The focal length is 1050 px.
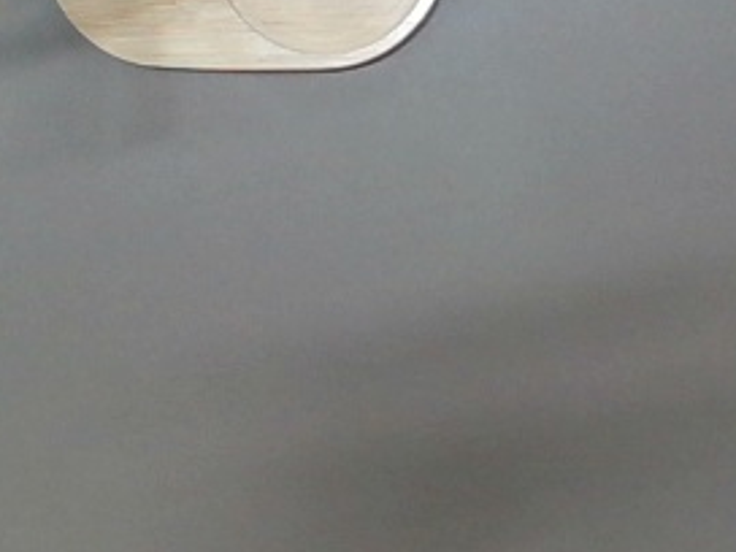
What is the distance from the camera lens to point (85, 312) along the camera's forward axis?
60.9 centimetres

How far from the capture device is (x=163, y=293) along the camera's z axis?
1.970ft

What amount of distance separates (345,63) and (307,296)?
0.13 metres

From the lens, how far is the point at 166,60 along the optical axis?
0.57m

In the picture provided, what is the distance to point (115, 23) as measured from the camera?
573 millimetres

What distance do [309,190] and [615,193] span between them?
166 mm

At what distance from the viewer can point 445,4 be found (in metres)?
0.55

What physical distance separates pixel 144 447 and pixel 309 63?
0.781 feet

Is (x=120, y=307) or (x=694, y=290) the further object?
(x=120, y=307)

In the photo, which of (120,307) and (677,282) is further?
(120,307)

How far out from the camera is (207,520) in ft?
2.04

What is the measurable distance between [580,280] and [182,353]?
22.6cm

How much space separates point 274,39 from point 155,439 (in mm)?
236

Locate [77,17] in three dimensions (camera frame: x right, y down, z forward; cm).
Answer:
(-15.7, -14.1, 57.5)

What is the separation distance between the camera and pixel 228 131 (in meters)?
0.58

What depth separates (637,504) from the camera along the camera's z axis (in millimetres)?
586

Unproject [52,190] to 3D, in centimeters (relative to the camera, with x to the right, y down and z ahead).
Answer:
(-17.4, -4.8, 59.9)

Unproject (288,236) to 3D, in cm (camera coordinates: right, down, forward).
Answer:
(-4.3, -2.2, 58.5)

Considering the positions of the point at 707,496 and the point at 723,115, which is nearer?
the point at 723,115

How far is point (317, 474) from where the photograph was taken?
0.61m

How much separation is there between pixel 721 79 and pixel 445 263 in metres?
0.18
